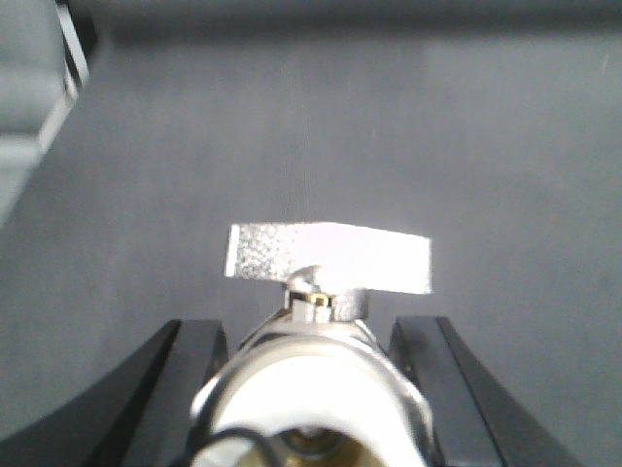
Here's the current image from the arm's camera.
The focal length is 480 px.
Query: Pick the farther one: the silver valve at (x=327, y=257) or the belt at (x=388, y=116).
Result: the belt
Query: Can you estimate how far the belt at (x=388, y=116) is from the silver valve at (x=327, y=257) in centimetres?
Result: around 53.9 cm
Query: Work out which of the surface at (x=435, y=32) and the surface at (x=227, y=413) is closer to the camera.
Result: the surface at (x=227, y=413)
Query: Depth-wise, which is further back, the surface at (x=343, y=398) or the surface at (x=98, y=308)?
Result: the surface at (x=98, y=308)
Query: Camera-to-surface at (x=136, y=374) range in centimetres?
Result: around 9.2 cm
Query: What's the camera's distance to the surface at (x=31, y=248) in centimetres?
Result: around 49.3 cm
Query: Tell me the distance between the surface at (x=435, y=32) and the surface at (x=31, y=248). I need it in centimetres.
Result: around 66.0 cm
